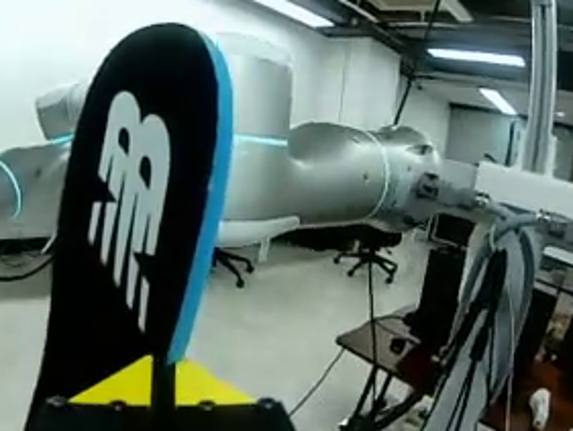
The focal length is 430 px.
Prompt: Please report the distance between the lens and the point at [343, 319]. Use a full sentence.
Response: The point at [343, 319] lies at roughly 121.7 in from the camera.

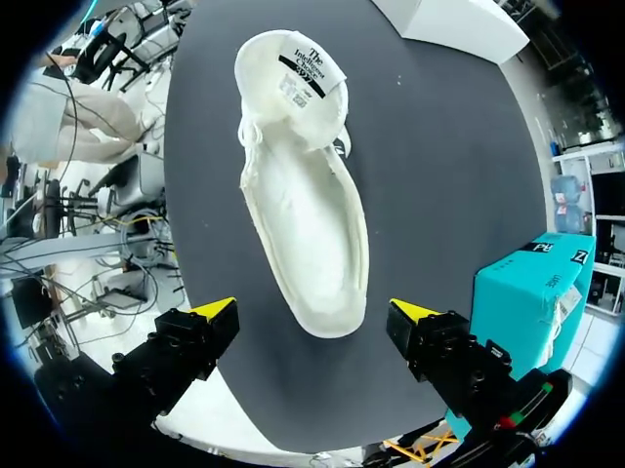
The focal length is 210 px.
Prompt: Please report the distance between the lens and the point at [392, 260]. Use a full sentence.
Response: The point at [392, 260] lies at roughly 9.2 in from the camera.

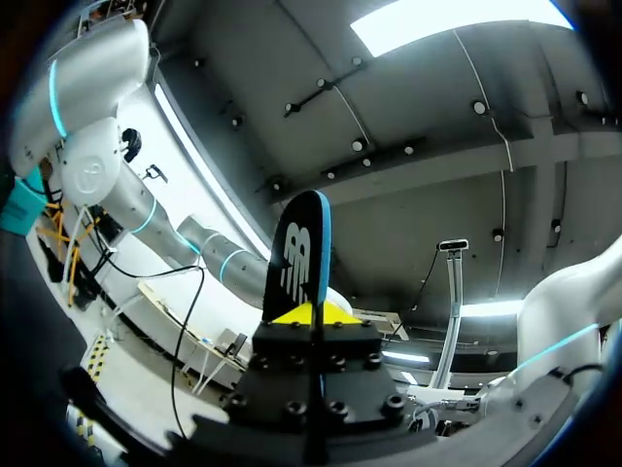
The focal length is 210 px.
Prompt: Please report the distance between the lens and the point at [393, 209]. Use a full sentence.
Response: The point at [393, 209] lies at roughly 96.9 in from the camera.

